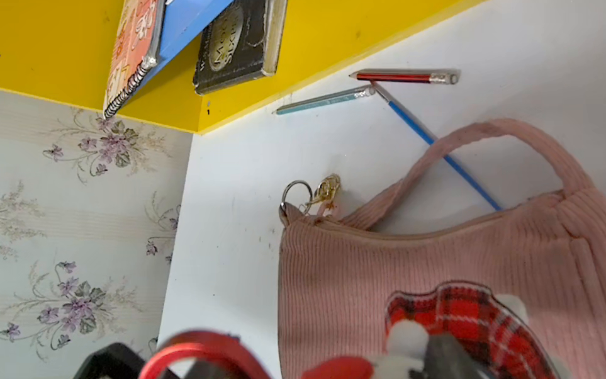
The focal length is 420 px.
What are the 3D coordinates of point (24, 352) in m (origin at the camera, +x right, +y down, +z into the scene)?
(-0.383, 0.203, 0.650)

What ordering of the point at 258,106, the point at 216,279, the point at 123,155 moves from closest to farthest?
the point at 258,106 → the point at 216,279 → the point at 123,155

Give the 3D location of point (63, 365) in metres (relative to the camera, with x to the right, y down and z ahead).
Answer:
(-0.343, 0.228, 0.676)

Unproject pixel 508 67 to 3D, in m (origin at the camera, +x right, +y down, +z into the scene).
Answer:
(0.130, -0.072, 0.252)

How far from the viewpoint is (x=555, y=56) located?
0.748ft

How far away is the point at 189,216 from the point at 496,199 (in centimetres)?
49.8

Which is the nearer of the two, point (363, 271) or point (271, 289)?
point (363, 271)

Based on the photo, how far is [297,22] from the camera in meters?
0.450

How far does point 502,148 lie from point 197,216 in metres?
0.475

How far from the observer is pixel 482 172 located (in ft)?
0.859

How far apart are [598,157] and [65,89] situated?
58.8 cm

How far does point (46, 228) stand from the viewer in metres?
0.656

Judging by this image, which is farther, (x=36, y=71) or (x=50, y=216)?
(x=50, y=216)

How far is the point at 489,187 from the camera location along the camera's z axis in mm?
258

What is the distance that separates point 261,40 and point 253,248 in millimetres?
220

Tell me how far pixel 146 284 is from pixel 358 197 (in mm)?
504

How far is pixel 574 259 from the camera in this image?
179 mm

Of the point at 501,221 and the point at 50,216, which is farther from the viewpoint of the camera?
the point at 50,216

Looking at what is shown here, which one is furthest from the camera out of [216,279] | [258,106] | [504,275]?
[216,279]

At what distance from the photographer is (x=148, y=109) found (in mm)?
619

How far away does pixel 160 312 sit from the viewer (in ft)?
2.464

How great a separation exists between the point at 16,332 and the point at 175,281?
0.216 metres

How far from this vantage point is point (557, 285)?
0.183m
